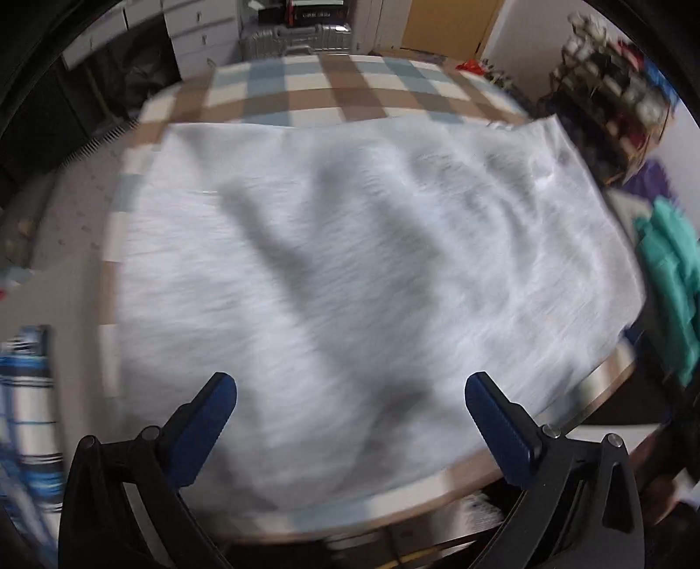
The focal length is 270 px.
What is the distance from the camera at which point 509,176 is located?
0.244 m

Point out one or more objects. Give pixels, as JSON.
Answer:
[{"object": "shoe rack", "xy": [613, 104]}, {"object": "checked table cover", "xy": [306, 101]}, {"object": "large light grey sweatshirt", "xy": [350, 271]}]

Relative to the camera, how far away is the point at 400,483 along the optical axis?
164 mm

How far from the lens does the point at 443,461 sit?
0.562 ft

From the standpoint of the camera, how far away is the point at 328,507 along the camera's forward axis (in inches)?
6.05

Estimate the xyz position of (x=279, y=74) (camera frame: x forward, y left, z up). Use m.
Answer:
(0.335, 0.118, 0.384)

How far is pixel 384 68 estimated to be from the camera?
14.70 inches

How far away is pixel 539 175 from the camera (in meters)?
0.256

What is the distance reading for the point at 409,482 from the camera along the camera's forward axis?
166 millimetres

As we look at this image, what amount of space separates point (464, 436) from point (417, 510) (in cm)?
7.1

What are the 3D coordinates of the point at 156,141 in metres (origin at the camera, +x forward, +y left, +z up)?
(0.260, 0.269, 0.220)

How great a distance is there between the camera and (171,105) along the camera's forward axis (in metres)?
0.291
